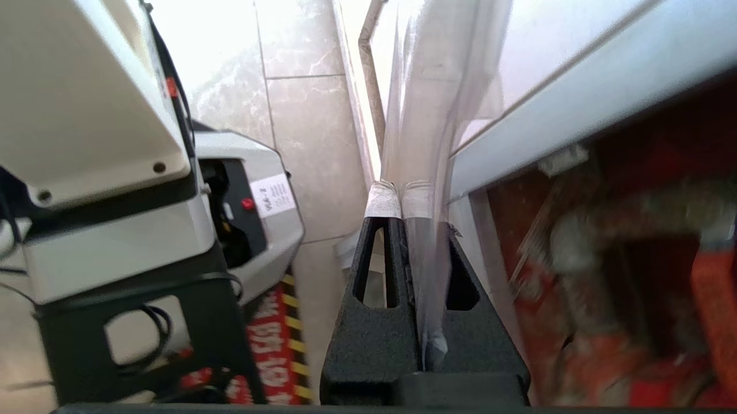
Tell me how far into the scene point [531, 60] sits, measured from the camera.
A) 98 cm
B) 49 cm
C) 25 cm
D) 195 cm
B

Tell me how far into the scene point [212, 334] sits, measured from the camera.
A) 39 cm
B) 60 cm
A

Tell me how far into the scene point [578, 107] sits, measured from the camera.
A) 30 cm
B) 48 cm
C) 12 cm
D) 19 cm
D

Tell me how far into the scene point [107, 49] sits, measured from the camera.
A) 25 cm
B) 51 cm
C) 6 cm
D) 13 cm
A

